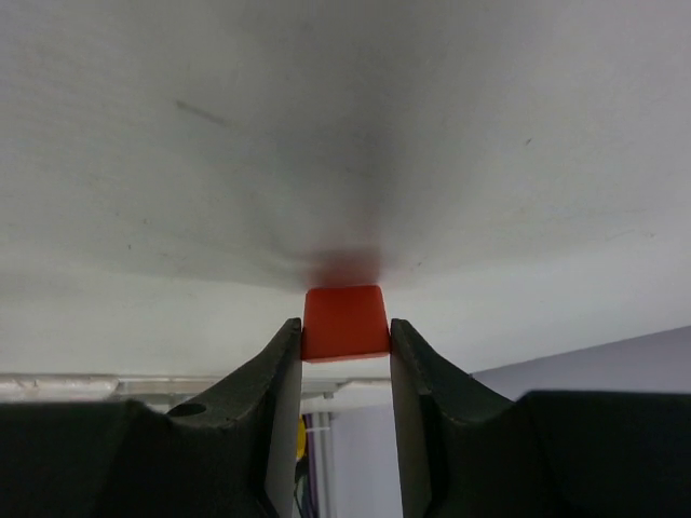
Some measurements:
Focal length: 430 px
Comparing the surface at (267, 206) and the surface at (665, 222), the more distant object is the surface at (665, 222).
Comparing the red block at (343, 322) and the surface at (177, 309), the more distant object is the surface at (177, 309).
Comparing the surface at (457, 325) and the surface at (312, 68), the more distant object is the surface at (457, 325).
